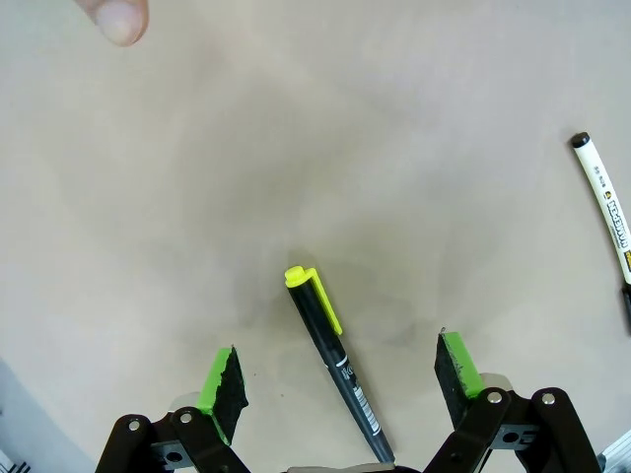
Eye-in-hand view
Give the pixel coordinates of a marker. If something is missing from the image, reply "N/A".
[606, 202]
Say the depth of the spot at [206, 34]. In millimetres, please. Roughly is fine. Write numbers in words.
one hundred thirty millimetres
From this vantage point, how far off is the spot at [570, 77], in millimetres? Roughly is fine. Write numbers in words.
one hundred twenty-two millimetres
